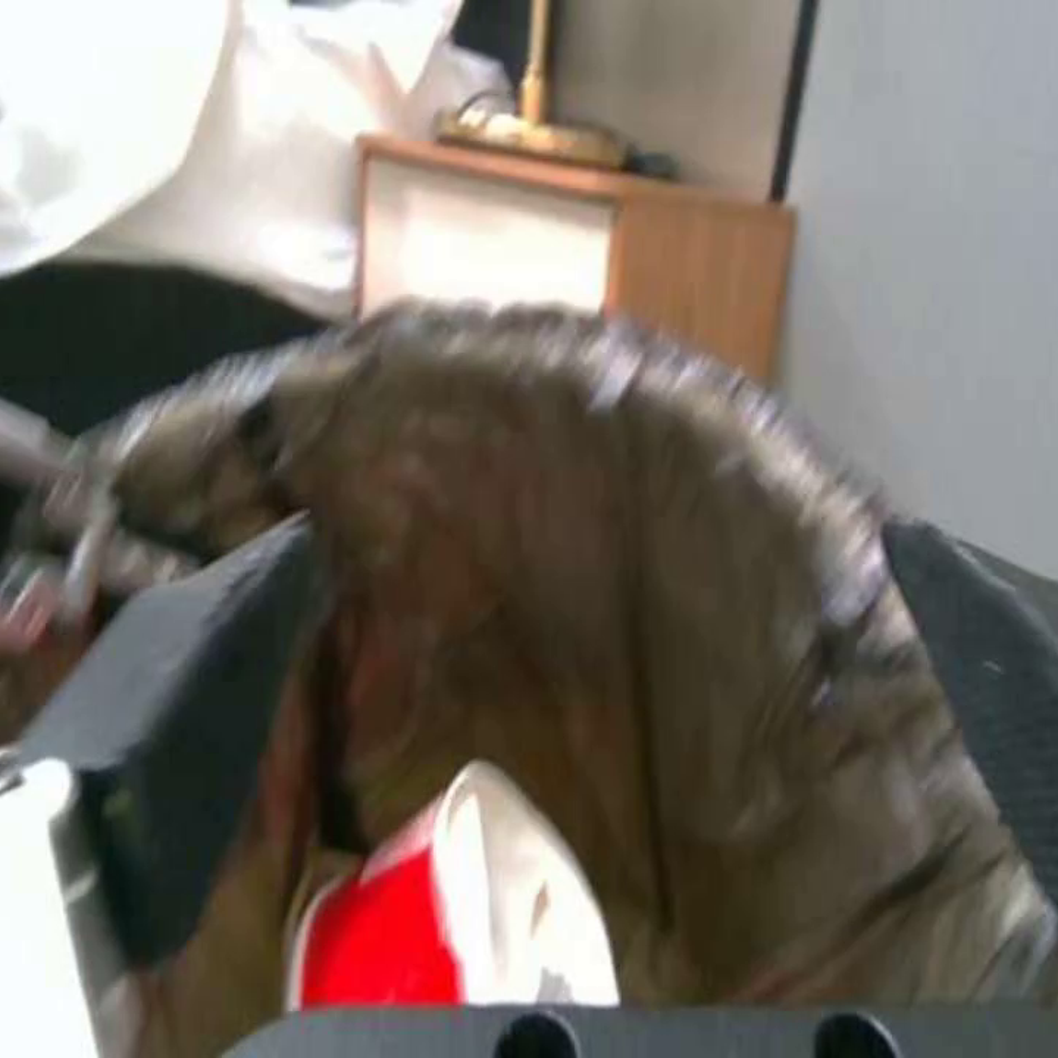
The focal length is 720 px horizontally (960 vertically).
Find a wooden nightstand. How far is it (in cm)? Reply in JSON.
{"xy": [463, 225], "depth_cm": 76.9}
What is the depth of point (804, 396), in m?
0.887
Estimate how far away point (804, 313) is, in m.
0.869
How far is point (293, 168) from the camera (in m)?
0.794
